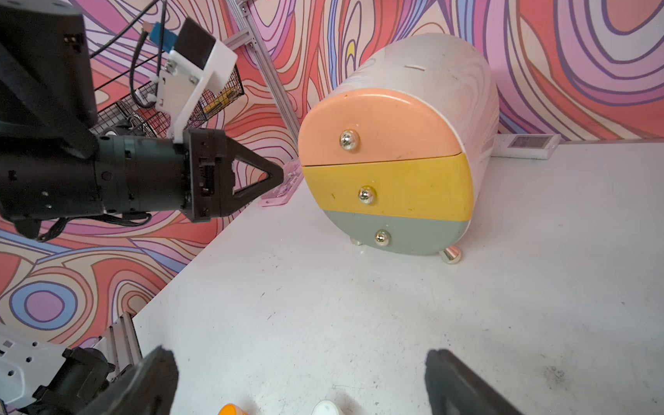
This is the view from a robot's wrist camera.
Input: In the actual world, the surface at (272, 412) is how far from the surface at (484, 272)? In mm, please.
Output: 327 millimetres
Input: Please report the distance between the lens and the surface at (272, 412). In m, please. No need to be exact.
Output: 0.33 metres
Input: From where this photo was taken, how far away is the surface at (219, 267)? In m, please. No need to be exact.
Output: 0.62 metres
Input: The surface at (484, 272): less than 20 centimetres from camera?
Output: no
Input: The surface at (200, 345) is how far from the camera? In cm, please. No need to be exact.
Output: 46 centimetres
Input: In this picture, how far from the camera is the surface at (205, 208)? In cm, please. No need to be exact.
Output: 20 centimetres
